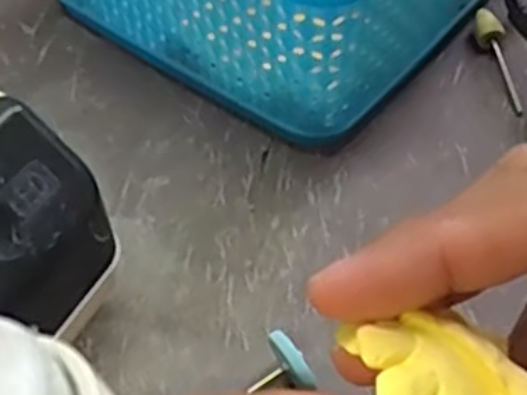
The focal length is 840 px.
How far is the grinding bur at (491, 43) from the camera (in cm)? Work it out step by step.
Edge pixels: (490, 10), (513, 112)
True size: about 3.6 cm
Size in the image = sqrt((513 - 490)^2 + (112 - 10)^2) = 105 px
Distance from the camera = focal length * true size / size in the image = 840 * 3.6 / 105 = 28.8 cm
